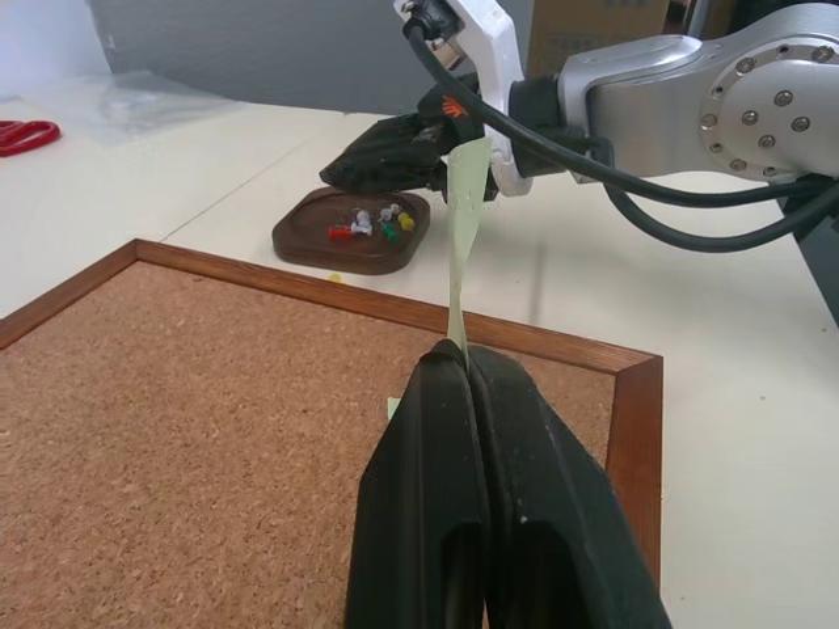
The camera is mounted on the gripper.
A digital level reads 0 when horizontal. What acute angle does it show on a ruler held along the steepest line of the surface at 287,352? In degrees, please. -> 1 deg
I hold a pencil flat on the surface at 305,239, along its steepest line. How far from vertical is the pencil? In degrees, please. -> 87 deg
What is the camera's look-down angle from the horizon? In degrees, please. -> 37 deg
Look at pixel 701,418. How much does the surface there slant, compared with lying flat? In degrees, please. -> 0 deg
